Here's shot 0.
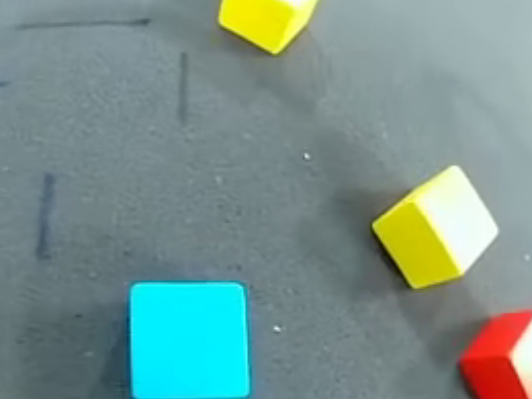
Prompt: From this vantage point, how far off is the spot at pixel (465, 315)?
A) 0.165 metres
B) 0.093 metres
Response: A

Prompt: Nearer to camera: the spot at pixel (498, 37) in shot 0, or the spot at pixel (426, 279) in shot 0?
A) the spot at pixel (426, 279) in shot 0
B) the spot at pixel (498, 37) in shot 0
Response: A

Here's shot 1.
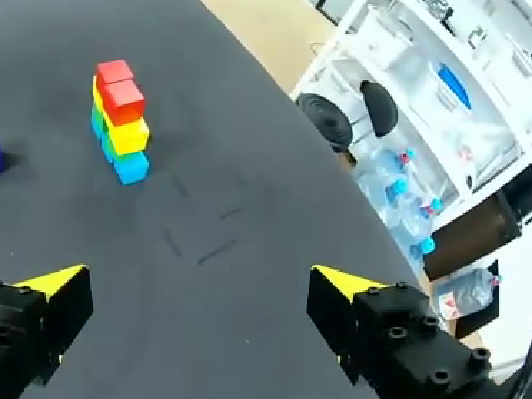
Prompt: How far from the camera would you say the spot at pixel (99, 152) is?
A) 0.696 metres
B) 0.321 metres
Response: B

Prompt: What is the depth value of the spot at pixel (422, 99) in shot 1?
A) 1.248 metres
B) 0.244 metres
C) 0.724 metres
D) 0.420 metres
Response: A

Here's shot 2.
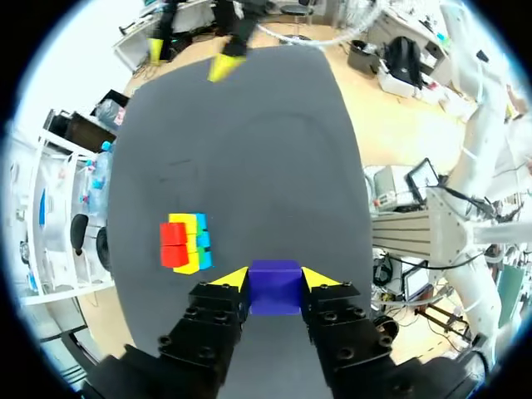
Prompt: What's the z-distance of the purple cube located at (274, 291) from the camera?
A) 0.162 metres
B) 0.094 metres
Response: B

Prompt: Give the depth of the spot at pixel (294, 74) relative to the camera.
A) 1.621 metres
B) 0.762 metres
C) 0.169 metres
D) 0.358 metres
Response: D

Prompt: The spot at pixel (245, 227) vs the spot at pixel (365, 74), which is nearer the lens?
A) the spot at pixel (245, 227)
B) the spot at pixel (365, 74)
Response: A

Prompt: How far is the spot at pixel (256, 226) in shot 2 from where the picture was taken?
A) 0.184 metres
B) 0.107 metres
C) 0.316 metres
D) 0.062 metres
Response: C

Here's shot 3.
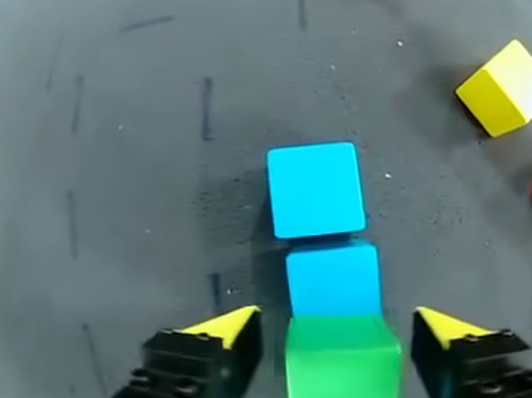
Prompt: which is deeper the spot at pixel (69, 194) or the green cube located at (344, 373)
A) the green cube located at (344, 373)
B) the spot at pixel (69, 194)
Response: B

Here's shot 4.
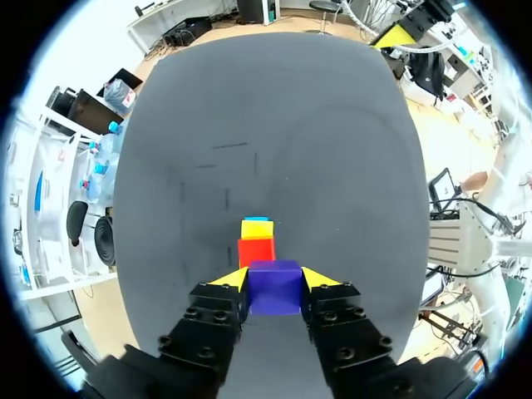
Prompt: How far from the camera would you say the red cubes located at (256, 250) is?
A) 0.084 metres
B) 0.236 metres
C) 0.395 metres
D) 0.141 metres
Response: D

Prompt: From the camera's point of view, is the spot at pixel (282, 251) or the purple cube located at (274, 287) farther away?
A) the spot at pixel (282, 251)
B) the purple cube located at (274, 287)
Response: A

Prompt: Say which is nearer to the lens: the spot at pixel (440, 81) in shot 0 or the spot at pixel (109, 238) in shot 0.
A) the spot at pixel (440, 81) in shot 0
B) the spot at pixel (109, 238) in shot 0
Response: B

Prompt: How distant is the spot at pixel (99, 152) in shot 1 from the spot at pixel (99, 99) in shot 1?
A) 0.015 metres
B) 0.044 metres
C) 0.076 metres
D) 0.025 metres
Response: C

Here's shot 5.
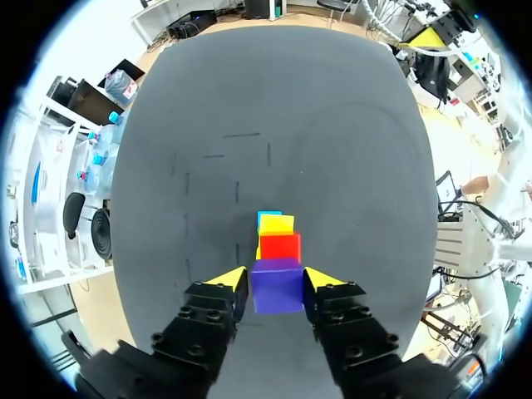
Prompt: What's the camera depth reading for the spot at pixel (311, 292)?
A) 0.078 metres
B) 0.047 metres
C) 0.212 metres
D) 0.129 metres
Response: A

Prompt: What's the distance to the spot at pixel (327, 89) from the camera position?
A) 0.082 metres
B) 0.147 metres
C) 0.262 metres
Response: C

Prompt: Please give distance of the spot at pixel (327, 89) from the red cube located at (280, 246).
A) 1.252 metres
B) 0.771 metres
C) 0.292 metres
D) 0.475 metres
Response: C

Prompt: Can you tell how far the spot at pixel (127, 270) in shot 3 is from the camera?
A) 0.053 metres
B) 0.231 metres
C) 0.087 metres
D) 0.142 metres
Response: D

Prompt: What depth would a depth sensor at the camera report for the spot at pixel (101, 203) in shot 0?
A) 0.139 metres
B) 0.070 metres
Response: A

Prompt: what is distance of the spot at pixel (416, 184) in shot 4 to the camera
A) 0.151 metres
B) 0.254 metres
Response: B

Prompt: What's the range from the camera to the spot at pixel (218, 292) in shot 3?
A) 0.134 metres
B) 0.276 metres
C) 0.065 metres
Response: A

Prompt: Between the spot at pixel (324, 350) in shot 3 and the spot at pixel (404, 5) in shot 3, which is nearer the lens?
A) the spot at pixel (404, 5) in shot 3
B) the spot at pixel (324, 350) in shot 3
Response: B

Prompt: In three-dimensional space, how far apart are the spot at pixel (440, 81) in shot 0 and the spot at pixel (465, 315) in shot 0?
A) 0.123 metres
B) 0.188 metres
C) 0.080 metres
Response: A

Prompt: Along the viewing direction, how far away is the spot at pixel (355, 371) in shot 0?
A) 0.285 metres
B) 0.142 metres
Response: B

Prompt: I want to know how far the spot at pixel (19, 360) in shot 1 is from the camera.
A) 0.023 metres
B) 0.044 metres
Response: B

